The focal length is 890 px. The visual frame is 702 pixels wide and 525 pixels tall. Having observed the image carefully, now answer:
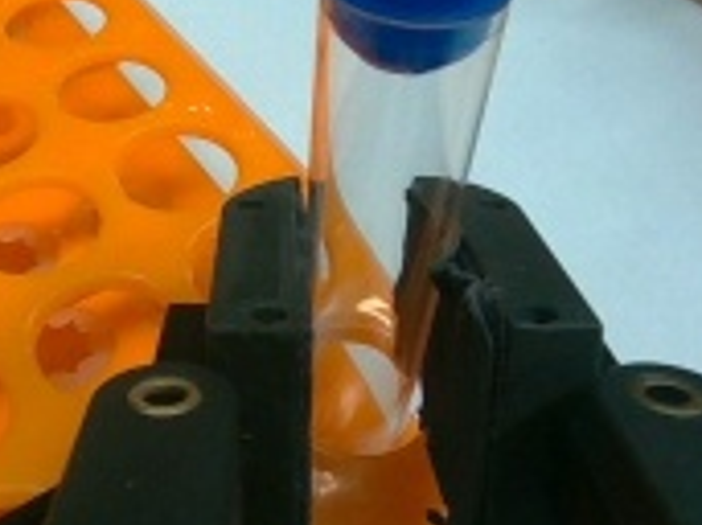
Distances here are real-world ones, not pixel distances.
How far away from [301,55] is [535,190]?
7.2 centimetres

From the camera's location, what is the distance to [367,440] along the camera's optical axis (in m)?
0.093

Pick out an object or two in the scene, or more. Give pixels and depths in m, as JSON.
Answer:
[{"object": "tube", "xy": [404, 129], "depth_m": 0.073}]

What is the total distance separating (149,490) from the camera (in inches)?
2.38

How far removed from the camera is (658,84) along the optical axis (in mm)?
239

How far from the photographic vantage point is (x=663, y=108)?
0.232 metres

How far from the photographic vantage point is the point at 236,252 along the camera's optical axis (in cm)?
8.5

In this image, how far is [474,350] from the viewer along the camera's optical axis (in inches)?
3.12

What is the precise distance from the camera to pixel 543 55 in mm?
243

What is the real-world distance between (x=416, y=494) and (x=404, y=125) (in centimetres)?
4.0

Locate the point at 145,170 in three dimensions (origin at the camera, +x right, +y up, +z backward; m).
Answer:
(-0.031, 0.014, -0.134)

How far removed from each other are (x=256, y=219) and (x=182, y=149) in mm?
52

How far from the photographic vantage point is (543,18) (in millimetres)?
255

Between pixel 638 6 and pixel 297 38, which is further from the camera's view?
pixel 638 6

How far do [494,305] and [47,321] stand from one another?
61 mm

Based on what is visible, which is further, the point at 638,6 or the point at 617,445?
the point at 638,6

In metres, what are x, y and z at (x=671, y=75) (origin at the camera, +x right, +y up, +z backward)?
(0.085, 0.050, -0.243)

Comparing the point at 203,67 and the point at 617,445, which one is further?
the point at 203,67
